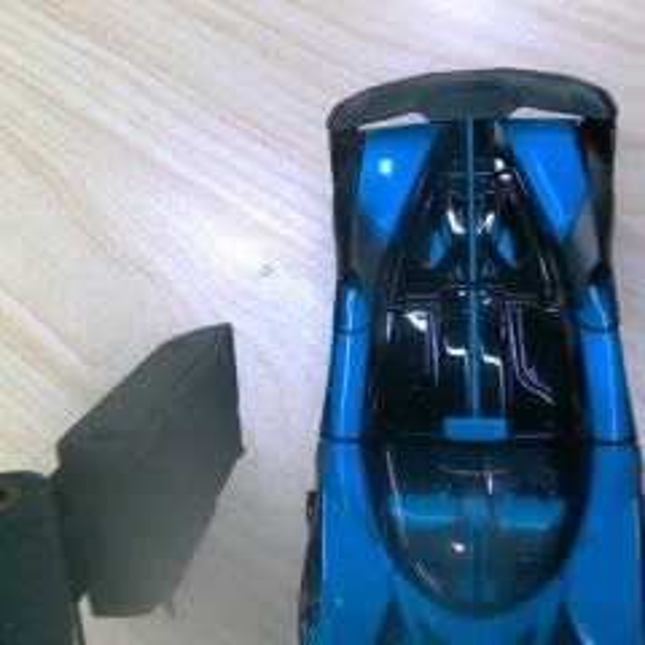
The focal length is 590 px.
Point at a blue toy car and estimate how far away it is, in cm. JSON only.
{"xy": [479, 509], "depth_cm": 11.2}
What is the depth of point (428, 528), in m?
0.11
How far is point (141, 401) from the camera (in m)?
0.07
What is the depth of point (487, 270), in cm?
12.5
